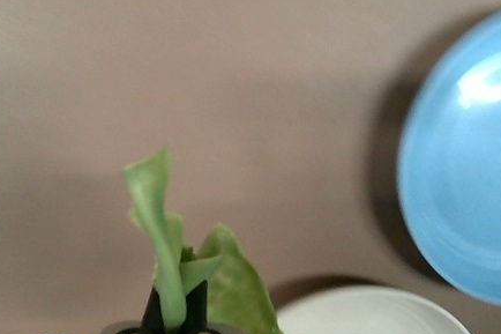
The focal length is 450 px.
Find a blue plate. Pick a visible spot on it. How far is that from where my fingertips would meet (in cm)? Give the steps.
Where the fingertips would meet: at (179, 318), depth ≈ 16.4 cm
Blue plate: at (485, 170), depth ≈ 29.4 cm
Forward = object depth - fingertip depth = 29.4 - 16.4 = 13.0 cm
Right of the fingertips ≈ 19.4 cm
Down from the fingertips ≈ -4.8 cm
Straight-line distance = sqrt(forward^2 + right^2 + down^2) = sqrt(13.0^2 + 19.4^2 + (-4.8)^2) = 23.8 cm
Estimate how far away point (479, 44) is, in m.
0.27
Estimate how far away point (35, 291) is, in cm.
29.6
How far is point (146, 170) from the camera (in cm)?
13.0
